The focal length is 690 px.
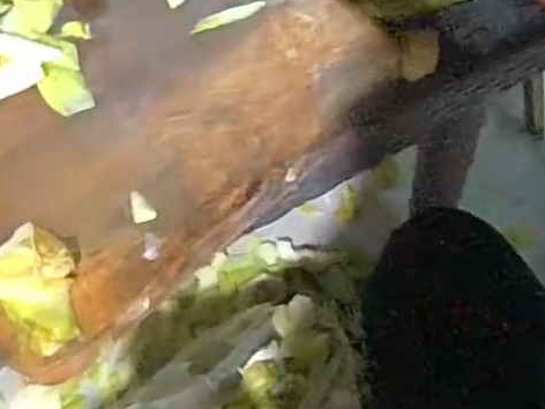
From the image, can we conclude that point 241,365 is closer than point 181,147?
No

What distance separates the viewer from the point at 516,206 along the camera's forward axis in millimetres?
1162

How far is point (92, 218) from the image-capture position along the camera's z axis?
0.375 meters

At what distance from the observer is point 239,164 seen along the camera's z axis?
0.370 meters

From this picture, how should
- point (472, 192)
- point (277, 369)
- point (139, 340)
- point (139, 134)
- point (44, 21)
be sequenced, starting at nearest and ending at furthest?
1. point (139, 134)
2. point (44, 21)
3. point (277, 369)
4. point (139, 340)
5. point (472, 192)

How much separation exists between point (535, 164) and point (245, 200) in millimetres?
898

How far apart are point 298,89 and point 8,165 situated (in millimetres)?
173

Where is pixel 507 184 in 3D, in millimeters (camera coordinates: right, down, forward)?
(404, -35, 1175)

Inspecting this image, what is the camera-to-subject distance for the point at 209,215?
0.366 meters

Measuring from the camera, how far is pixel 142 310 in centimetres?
35.8

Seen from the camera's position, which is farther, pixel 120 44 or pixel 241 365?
pixel 241 365

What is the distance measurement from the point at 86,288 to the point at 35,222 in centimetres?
5.3

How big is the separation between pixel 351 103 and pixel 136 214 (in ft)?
0.450

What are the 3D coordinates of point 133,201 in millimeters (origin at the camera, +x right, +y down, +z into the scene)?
(-75, -2, 373)

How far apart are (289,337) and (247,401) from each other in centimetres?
11.1

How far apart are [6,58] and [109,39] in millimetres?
63

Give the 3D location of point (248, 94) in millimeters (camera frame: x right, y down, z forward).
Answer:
(-14, -65, 400)

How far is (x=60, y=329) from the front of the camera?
33.4 centimetres

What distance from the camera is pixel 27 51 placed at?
0.421m

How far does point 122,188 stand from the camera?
0.380m

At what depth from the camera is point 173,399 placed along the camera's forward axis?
71.9 cm

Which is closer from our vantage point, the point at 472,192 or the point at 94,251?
the point at 94,251

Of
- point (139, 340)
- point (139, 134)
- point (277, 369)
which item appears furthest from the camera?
point (139, 340)
